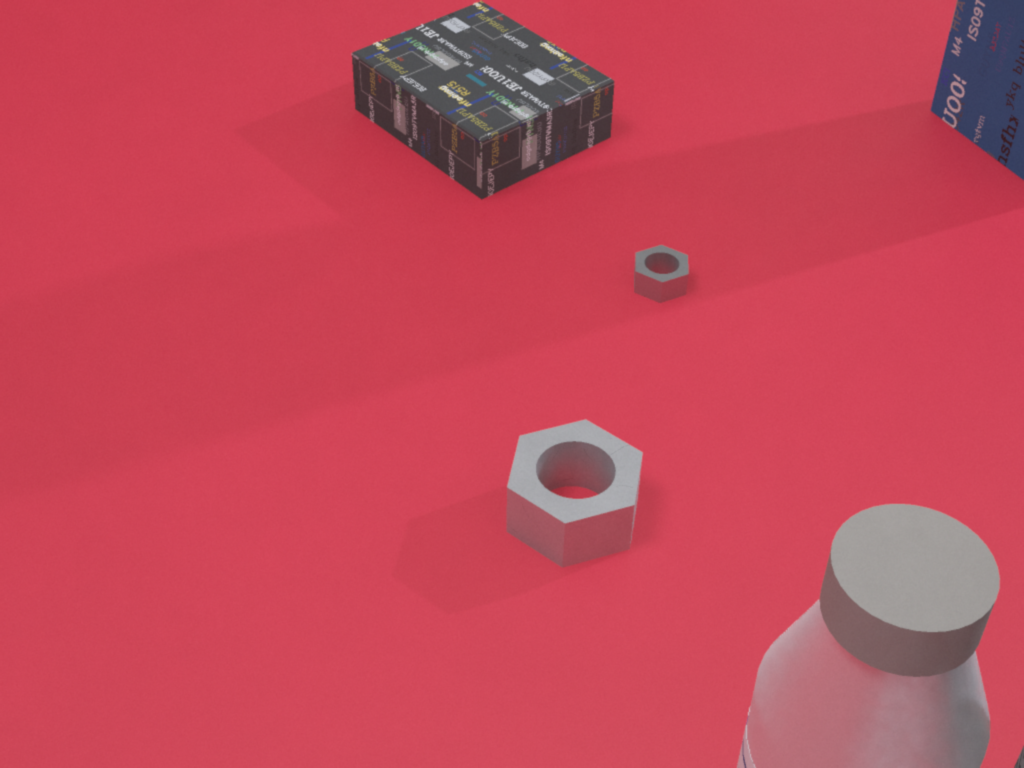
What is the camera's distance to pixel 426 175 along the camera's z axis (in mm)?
594

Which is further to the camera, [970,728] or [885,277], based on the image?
[885,277]

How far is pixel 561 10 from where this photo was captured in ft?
2.28

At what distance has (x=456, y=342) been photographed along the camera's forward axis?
0.52 m

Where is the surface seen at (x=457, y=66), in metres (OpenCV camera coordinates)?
(-0.022, -0.130, 0.601)

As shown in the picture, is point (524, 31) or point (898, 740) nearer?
point (898, 740)

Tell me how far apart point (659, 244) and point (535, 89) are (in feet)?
0.28

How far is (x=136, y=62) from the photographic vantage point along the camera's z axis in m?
0.66

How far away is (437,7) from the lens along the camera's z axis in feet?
2.28

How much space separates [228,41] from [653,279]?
256 millimetres

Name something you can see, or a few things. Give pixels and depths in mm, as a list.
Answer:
- nut (575,466): 463 mm

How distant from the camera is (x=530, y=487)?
0.44m

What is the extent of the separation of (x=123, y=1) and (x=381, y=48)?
0.525 feet

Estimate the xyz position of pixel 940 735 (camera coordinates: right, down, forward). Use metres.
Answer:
(0.080, 0.065, 0.273)

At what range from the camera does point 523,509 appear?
44.1 cm

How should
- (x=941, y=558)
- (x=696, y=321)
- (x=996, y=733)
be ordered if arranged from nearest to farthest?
1. (x=941, y=558)
2. (x=996, y=733)
3. (x=696, y=321)

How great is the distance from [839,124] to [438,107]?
17.5cm

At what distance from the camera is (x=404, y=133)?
605mm
